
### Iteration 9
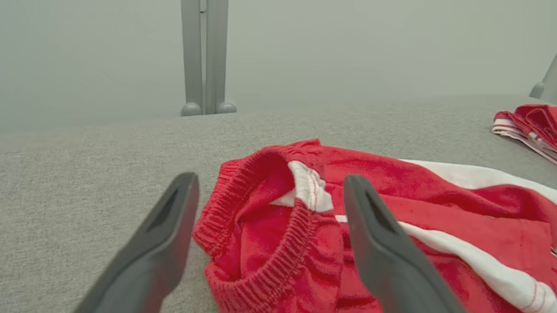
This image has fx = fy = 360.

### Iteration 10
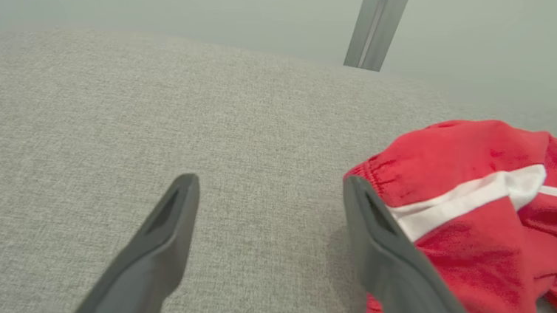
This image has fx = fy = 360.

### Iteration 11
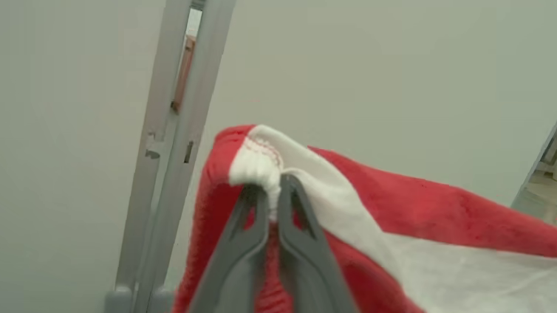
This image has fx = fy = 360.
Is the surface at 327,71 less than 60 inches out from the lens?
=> Yep.
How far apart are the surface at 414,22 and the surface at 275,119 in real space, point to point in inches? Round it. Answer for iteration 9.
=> 21
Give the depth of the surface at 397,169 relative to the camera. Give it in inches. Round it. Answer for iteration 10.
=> 6
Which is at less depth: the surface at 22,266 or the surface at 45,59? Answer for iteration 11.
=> surface at 45,59
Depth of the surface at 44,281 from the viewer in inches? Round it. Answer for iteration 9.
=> 8
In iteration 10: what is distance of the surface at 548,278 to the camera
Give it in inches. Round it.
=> 7
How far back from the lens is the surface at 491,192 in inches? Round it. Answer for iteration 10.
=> 6
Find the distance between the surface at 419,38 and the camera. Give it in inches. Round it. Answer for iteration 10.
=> 28
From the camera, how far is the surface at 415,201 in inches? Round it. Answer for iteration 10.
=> 6
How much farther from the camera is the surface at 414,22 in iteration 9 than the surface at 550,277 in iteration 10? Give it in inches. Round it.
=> 24
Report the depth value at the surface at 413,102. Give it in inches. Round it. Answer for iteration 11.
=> 27
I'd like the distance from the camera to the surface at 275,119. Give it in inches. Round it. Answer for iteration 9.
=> 16
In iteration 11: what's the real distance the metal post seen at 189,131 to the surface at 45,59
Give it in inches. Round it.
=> 8
